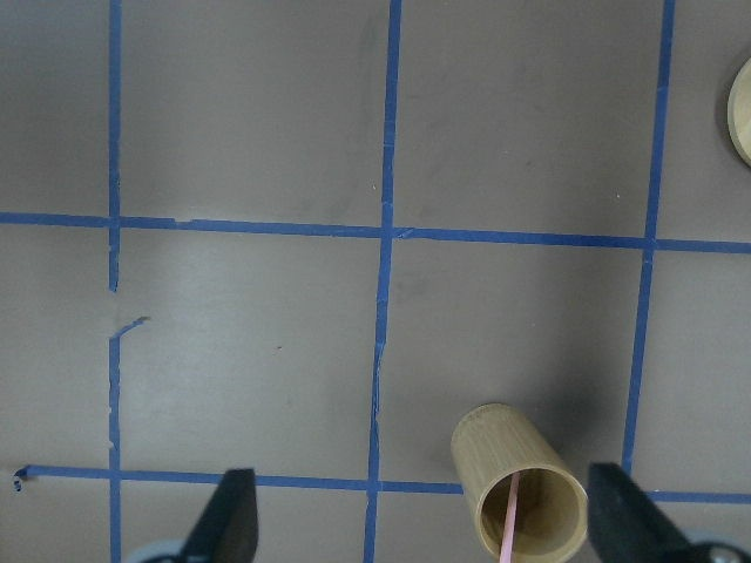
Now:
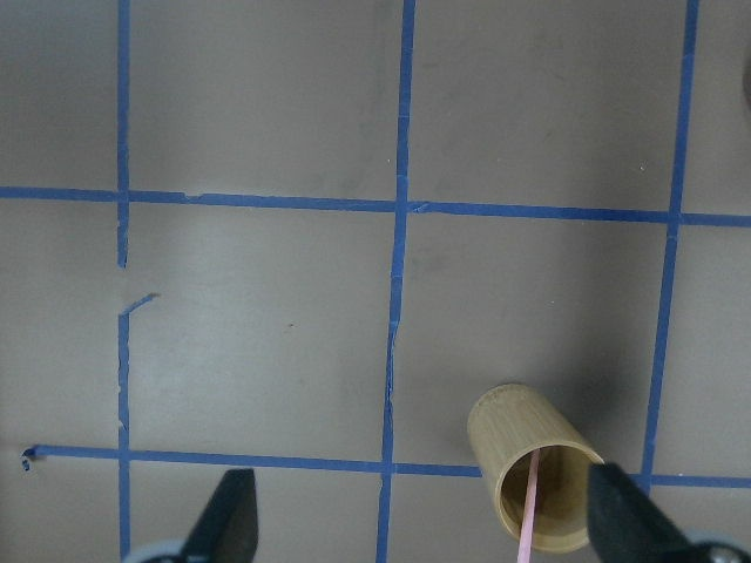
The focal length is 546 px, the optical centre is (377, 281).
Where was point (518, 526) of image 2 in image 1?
[497, 545]
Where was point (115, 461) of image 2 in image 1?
[106, 481]
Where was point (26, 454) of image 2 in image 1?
[18, 475]
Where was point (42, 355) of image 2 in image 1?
[34, 378]
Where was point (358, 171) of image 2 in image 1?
[344, 198]
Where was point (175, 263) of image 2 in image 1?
[165, 287]
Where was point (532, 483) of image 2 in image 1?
[511, 505]
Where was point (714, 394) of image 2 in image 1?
[688, 413]
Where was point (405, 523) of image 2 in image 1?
[391, 540]
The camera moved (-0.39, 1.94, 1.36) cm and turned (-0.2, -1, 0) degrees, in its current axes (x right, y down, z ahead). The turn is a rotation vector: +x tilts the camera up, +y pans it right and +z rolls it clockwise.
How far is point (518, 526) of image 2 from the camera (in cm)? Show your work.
Match in image 1: (497, 545)
Lens distortion: small
With the camera's turn undone = (497, 545) rotated by (0.2, 1, 0) degrees = (507, 544)
Parallax in y = 544 − 526 = 18 px
Pixels from centre = 544 − 281 = 263 px
Depth = (focal length × move down − pixels from centre × move ahead) / parallax = (546 × 1.94 − 263 × 1.36) / 18 = (1059.24 − 357.68) / 18 = 701.56 / 18 = 39.0 cm
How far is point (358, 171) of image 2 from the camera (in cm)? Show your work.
Match in image 1: (344, 198)
Lens distortion: small
With the camera's turn undone = (344, 198) rotated by (0.2, 1, 0) degrees = (354, 196)
Parallax in y = 196 − 171 = 25 px
Pixels from centre = 196 − 281 = -85 px
Depth = (focal length × move down − pixels from centre × move ahead) / parallax = (546 × 1.94 − (-85) × 1.36) / 25 = (1059.24 − (-115.6)) / 25 = 1174.84 / 25 = 47.0 cm
